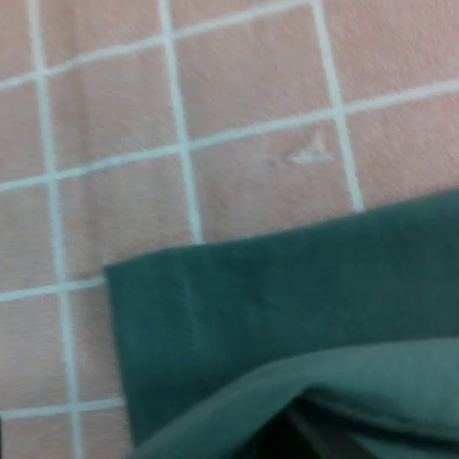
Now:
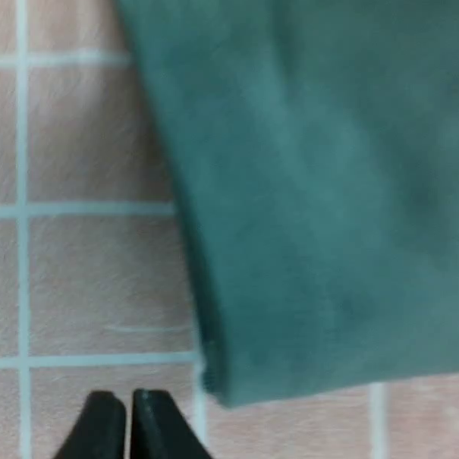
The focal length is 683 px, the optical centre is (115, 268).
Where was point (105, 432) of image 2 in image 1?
on the gripper
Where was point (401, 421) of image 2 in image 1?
out of view
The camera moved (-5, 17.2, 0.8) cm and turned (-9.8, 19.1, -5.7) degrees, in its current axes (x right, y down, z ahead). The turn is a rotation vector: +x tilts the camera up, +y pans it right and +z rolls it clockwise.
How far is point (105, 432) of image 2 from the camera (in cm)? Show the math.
Match in image 1: it moves with the camera, so can't triangulate
Depth by eye ~ 9.7 cm
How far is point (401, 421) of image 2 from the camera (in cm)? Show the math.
Match in image 1: out of view, so can't triangulate
Depth by eye ~ 18.2 cm
